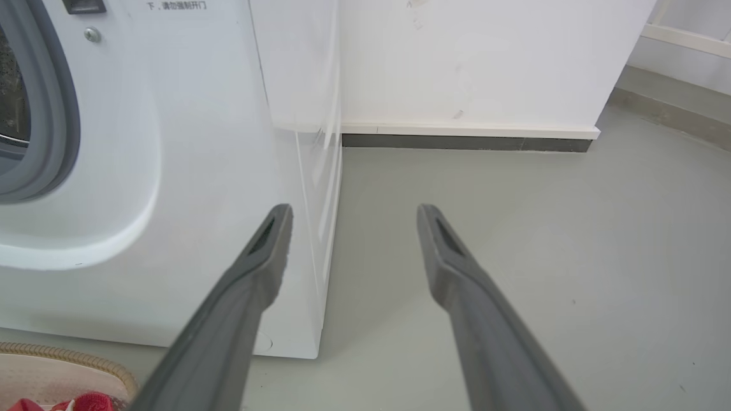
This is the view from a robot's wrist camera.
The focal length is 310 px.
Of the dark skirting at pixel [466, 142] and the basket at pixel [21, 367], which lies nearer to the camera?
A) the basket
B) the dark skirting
A) the basket
